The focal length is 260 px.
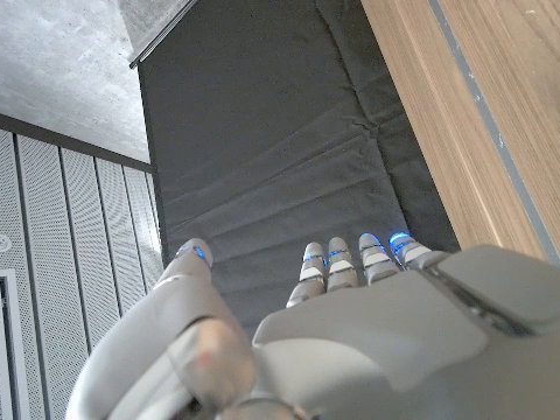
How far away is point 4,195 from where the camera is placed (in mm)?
1113

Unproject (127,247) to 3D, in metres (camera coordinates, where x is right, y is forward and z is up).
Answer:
(-0.970, 1.597, -0.223)

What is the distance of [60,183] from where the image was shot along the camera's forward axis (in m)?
1.352

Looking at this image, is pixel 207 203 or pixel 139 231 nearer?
pixel 207 203

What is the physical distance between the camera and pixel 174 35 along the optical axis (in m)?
1.092

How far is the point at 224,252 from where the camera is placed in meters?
0.820

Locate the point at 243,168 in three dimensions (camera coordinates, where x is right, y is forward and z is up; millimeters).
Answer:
(-120, 835, 121)

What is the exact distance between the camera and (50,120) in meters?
1.345

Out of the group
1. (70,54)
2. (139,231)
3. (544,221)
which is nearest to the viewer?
(544,221)

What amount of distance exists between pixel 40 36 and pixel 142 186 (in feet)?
3.279

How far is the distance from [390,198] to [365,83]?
0.283 metres

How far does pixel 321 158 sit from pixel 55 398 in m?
1.393

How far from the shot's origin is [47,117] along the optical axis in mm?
1317

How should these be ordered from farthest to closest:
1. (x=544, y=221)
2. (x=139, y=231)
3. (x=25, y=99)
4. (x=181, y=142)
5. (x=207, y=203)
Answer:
(x=139, y=231), (x=25, y=99), (x=181, y=142), (x=207, y=203), (x=544, y=221)

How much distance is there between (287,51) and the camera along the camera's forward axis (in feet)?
2.671

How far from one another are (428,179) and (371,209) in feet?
0.447

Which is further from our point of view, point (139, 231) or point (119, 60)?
point (139, 231)

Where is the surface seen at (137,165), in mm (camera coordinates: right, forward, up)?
(-1068, 1901, 305)

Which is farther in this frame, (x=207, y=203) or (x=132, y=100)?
(x=132, y=100)

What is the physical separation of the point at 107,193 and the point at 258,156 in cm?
129.2

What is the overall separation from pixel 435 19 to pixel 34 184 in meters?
1.677

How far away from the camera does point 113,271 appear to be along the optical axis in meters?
1.457

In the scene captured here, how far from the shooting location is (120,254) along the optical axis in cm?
153.2
